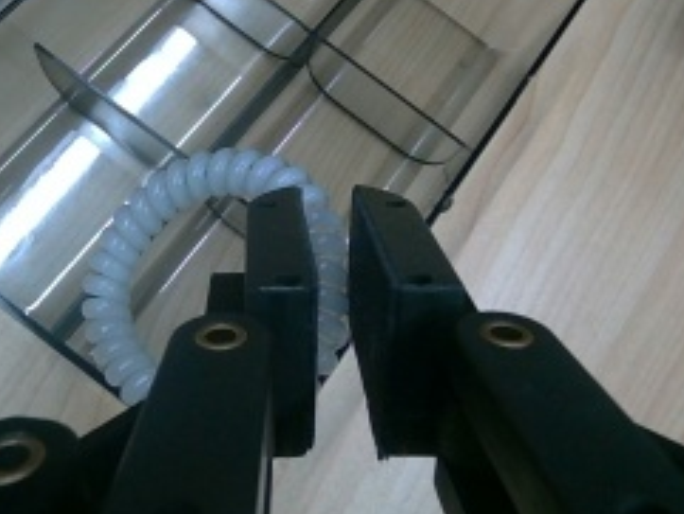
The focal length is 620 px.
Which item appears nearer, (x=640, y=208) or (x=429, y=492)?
(x=429, y=492)

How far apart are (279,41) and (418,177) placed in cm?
6.8

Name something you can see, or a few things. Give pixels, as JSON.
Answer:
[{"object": "white spiral coil ring", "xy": [151, 217]}]

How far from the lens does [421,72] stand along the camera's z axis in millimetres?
229

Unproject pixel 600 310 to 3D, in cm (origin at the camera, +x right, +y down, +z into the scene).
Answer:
(8.9, 1.9, 22.4)

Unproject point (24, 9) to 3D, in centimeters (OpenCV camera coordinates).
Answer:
(-10.5, -8.2, 19.3)

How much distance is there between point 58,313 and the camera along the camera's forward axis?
17.6 cm

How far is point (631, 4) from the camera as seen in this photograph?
0.871 feet

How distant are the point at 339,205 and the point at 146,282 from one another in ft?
0.222

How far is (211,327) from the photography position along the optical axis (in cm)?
7.6

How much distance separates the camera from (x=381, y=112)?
0.205m

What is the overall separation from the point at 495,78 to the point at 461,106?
0.020 metres

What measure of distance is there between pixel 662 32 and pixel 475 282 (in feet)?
0.469

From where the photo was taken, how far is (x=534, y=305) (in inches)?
8.57

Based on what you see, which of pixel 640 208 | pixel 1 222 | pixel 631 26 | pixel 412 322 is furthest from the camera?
pixel 631 26

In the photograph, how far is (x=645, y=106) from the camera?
0.830 feet

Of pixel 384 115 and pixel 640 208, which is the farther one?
pixel 640 208

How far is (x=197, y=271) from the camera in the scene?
0.619 ft
